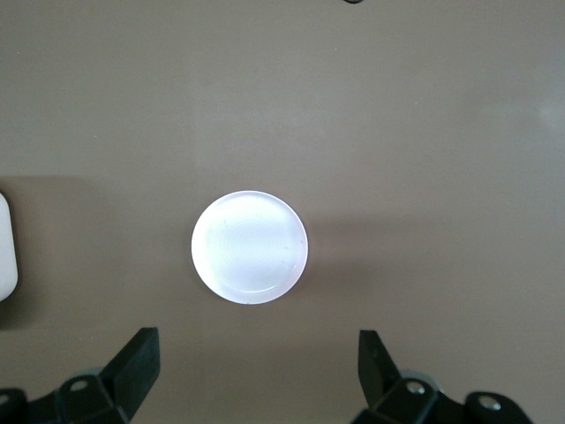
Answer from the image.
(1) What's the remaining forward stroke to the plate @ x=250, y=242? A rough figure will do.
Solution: About 39 cm.
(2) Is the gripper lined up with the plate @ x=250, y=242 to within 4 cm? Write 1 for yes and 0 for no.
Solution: 0
